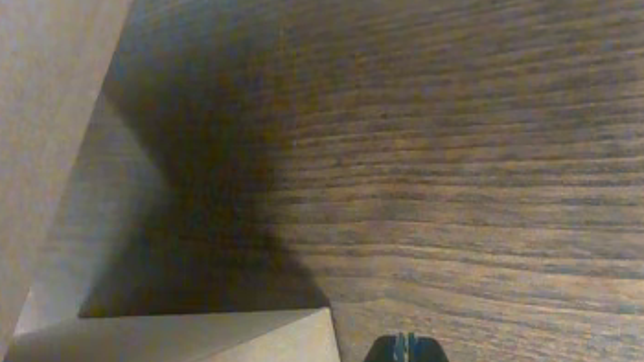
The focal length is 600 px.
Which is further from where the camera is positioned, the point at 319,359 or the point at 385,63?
the point at 319,359

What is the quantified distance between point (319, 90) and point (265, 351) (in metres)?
0.077

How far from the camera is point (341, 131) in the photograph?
7.12 inches

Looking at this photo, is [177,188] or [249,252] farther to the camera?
[177,188]

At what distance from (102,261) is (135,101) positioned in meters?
0.086

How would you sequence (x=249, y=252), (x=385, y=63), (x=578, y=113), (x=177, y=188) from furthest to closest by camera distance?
(x=177, y=188)
(x=249, y=252)
(x=385, y=63)
(x=578, y=113)

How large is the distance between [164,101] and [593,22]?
0.568ft

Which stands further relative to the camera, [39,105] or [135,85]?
[135,85]

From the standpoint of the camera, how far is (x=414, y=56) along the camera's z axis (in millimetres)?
158

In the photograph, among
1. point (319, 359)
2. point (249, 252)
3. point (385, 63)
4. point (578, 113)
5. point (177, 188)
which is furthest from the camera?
point (177, 188)

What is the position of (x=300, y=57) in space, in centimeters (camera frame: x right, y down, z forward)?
(-0.6, -3.9, 18.9)

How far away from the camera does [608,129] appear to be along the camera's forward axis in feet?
0.405

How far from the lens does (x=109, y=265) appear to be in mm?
297

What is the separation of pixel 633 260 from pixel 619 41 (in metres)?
0.048

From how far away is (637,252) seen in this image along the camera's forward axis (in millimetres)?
123

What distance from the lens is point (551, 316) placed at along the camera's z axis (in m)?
0.140

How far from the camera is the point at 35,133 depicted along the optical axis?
135mm

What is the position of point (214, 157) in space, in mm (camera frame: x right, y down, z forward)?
(-38, -9, 227)

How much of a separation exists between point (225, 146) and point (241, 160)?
10mm

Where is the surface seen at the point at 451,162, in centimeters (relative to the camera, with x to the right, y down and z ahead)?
(3.4, -0.5, 15.4)

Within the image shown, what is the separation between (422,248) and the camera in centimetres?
16.5

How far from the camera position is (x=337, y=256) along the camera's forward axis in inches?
7.45

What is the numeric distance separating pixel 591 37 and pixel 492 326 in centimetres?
7.6
